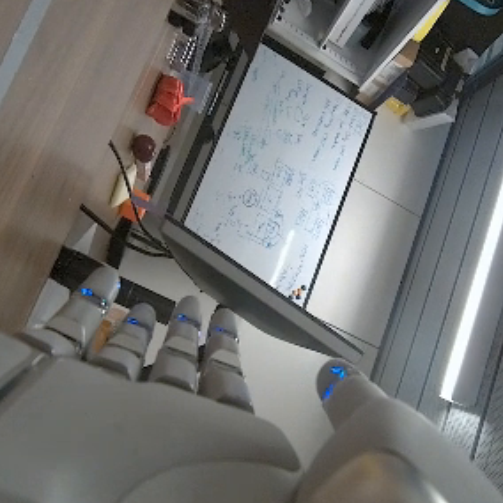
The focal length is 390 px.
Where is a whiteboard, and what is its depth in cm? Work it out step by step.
Pixel: (273, 188)
Edges: (216, 146), (341, 197)
Size in the image = √((341 − 216)² + (197 − 146)²) = 135 px
Actual size ≈ 71.0 cm
Distance from the camera = focal length × actual size / size in the image = 390 × 71.0 / 135 = 205.1 cm
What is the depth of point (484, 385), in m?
1.66
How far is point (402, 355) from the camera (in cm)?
219.8
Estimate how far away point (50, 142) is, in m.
0.33
